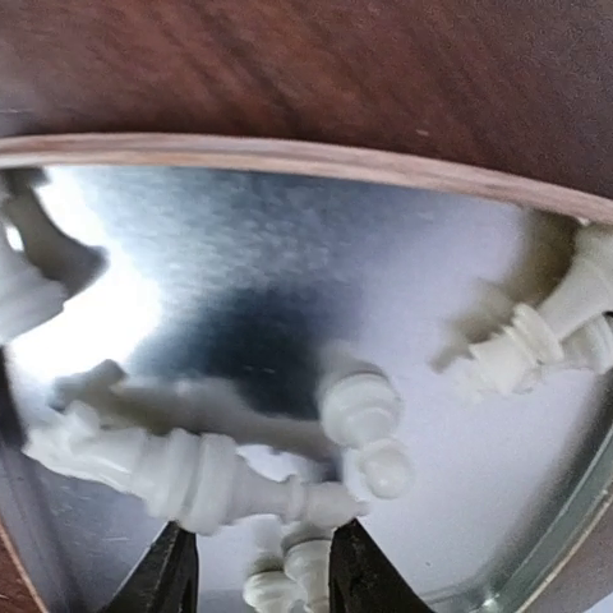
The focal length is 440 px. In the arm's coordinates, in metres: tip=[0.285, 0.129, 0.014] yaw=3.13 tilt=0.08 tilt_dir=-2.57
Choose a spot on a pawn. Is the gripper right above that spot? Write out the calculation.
Pawn: pixel (12, 296)
Going straight down, the gripper lands at: (260, 519)
Offset right in the picture ~ -0.037 m
Offset up in the picture ~ 0.066 m
Picture right, in the arm's axes = (cos(yaw), sin(yaw)) = (cos(3.13), sin(3.13)) = (-1.000, 0.012)
Picture up, in the arm's axes = (-sin(yaw), cos(yaw)) = (-0.012, -1.000)
Move = offset right * picture right + offset up * picture up = -0.037 * (-1.000, 0.012) + 0.066 * (-0.012, -1.000) = (0.036, -0.066) m
Goal = tip + move = (0.285, 0.129) + (0.036, -0.066) = (0.321, 0.063) m
Distance to move = sqrt(0.036**2 + (-0.066)**2) = 0.075 m
Lined up (within 0.02 m)? 0.075 >= 0.02, so no
